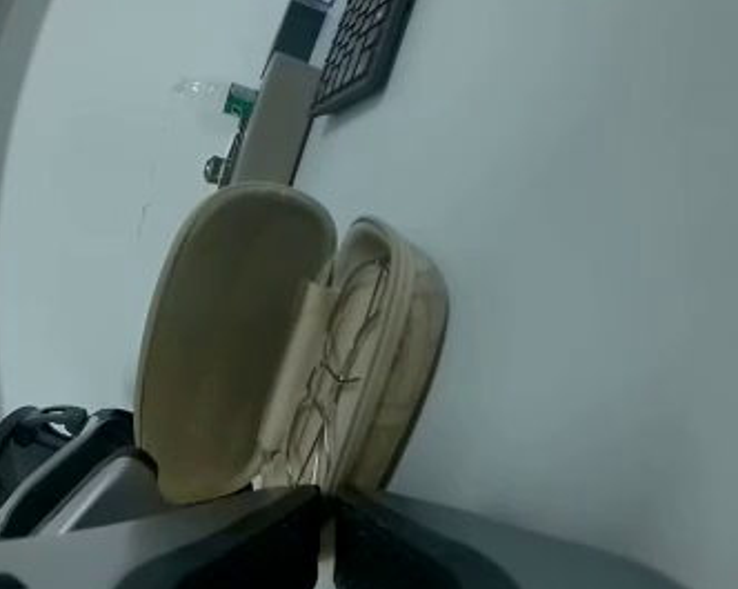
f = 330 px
Prompt: Hey, which is nearer the camera, the spot at pixel (454, 476) or the spot at pixel (545, 467)?
[a] the spot at pixel (454, 476)
[b] the spot at pixel (545, 467)
Response: [b] the spot at pixel (545, 467)

Prompt: how far is it the spot at pixel (425, 216) to the spot at pixel (494, 463)
[a] 22 cm
[b] 10 cm
Response: [b] 10 cm

Prompt: How much farther away does the spot at pixel (425, 216) sit than the spot at pixel (623, 345)?
[a] 15 cm
[b] 4 cm
[c] 30 cm
[d] 8 cm
Response: [d] 8 cm

Prompt: Compute the norm of the vector from the spot at pixel (623, 345) to the spot at pixel (545, 467).
[a] 8 cm
[b] 2 cm
[c] 3 cm
Response: [c] 3 cm

Prompt: What distance separates the spot at pixel (98, 72) from the spot at pixel (87, 354)?
[a] 33 cm
[b] 228 cm
[c] 120 cm
[d] 63 cm
Response: [d] 63 cm

